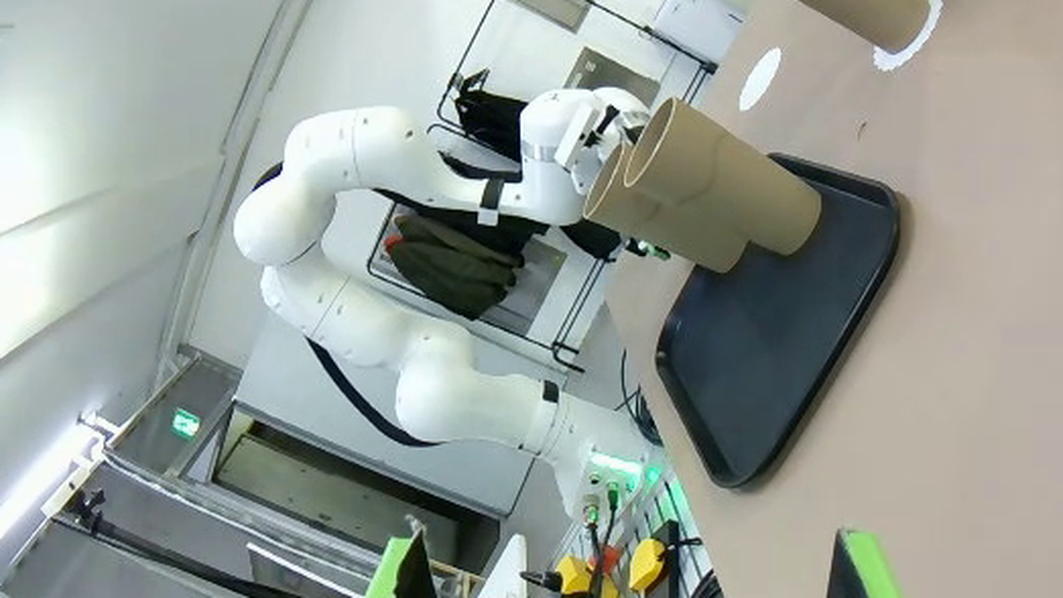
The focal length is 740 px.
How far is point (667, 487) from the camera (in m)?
1.024
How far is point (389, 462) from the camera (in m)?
4.645
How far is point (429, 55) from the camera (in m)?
3.943
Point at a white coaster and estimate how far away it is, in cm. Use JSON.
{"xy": [883, 57], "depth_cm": 61.4}
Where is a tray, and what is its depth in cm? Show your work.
Pixel: (757, 336)
Edges: (691, 435), (854, 175)
Span in the image = √((854 − 691)² + (435 − 175)²) = 307 px
Real span ≈ 26.5 cm
Distance from the camera = focal length × real span ÷ span in the image = 740 × 26.5 ÷ 307 = 63.9 cm
